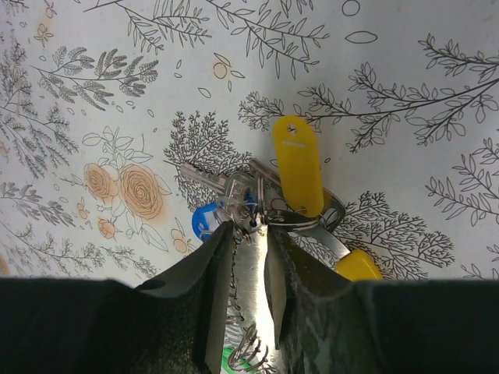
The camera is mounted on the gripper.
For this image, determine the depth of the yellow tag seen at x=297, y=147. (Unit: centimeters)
13.1 cm
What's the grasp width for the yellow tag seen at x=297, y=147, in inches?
0.7 in
